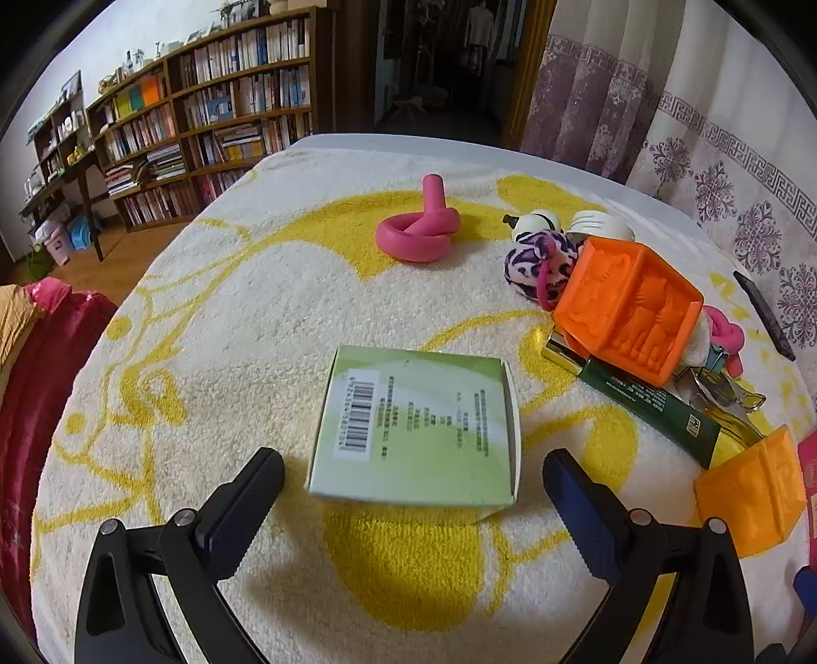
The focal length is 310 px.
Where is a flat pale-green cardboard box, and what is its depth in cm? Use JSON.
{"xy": [416, 424], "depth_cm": 7.8}
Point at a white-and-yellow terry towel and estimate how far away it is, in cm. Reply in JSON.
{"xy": [256, 317], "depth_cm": 15.4}
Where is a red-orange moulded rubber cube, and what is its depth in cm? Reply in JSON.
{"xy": [631, 317], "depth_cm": 10.9}
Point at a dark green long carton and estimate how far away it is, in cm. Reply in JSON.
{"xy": [649, 404], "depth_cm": 12.3}
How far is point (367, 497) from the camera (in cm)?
6.6
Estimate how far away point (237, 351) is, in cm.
13.9
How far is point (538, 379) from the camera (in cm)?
14.4
